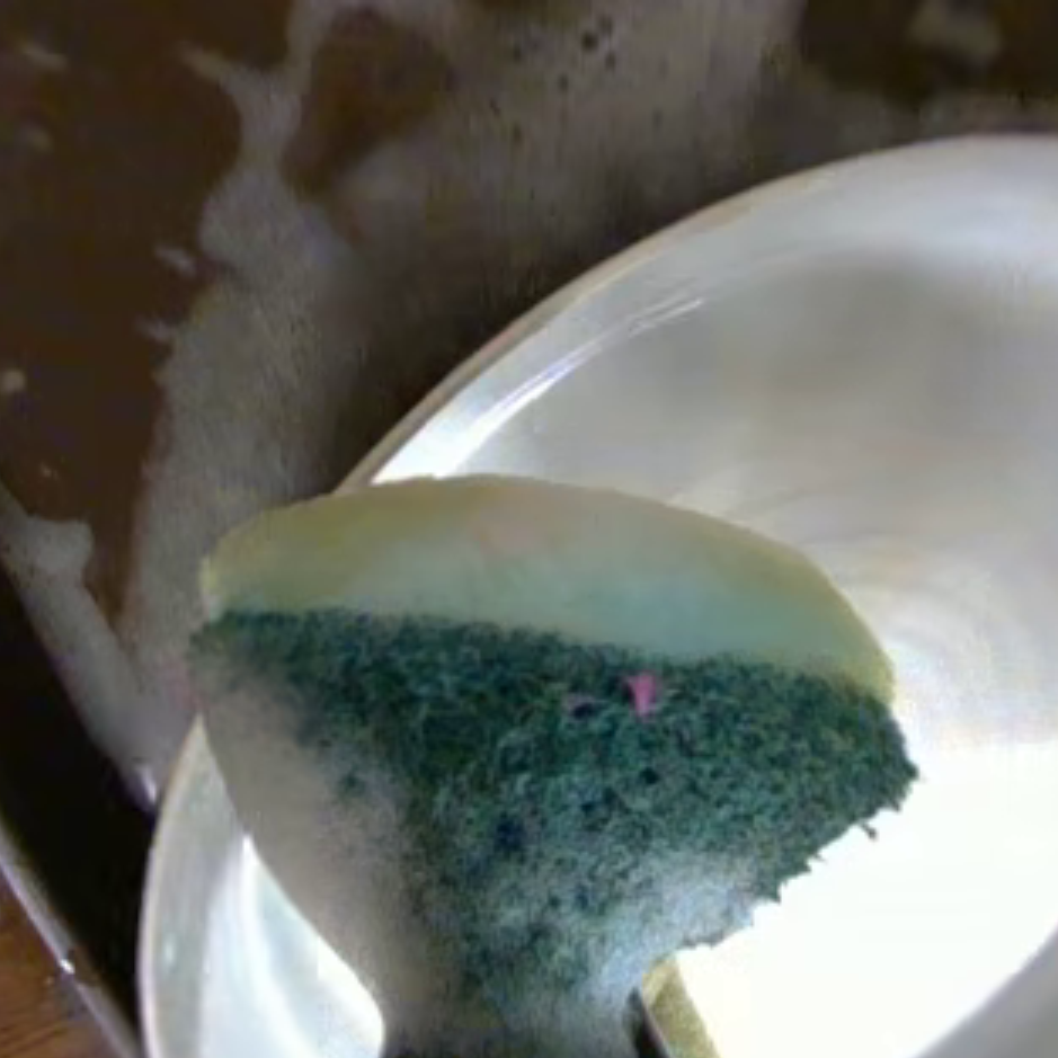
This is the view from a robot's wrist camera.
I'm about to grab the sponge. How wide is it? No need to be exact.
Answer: 5 centimetres
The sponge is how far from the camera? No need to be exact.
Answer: 8 centimetres
